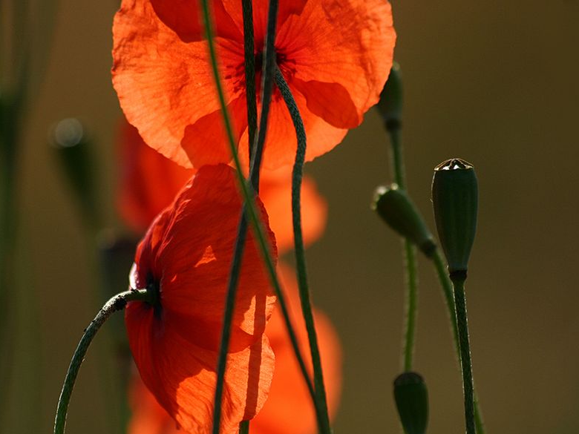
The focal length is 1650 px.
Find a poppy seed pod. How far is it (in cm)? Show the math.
Pixel: (456, 211)
Opposite edges: (454, 158), (460, 274)
Size in pixels = √((460 − 454)² + (274 − 158)²) = 116 px
True size ≈ 1.9 cm
Distance from the camera = focal length × true size ÷ size in pixels = 1650 × 1.9 ÷ 116 = 27.0 cm
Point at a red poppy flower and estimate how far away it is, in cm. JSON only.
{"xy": [200, 307], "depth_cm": 28.4}
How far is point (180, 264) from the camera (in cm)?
28.7
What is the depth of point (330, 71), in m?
0.287
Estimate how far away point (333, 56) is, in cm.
28.6
